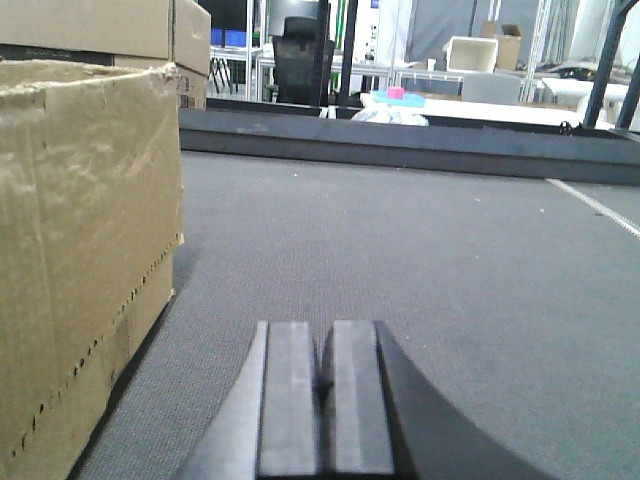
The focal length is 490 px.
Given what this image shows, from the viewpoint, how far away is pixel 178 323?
0.404m

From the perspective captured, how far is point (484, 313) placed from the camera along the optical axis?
0.469 meters

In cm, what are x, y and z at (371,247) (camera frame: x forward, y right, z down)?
(60.0, 6.2, 2.7)

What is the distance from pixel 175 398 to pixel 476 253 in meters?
0.409

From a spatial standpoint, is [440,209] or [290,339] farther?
[440,209]

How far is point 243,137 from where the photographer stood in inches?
44.43

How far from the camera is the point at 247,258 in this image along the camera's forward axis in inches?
21.36

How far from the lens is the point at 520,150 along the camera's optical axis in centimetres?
104.8

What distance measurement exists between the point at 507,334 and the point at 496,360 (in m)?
0.047

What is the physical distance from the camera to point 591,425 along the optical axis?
333 mm

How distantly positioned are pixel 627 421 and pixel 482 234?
35.0 centimetres

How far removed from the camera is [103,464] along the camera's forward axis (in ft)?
0.855

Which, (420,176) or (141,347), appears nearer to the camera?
(141,347)

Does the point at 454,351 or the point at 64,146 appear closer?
the point at 64,146

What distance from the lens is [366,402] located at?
87mm

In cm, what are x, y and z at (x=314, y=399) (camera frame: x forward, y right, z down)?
(8.8, -0.1, 3.1)

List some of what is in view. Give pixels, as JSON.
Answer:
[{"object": "black office chair", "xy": [300, 55]}]

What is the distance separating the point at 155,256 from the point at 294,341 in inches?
12.39
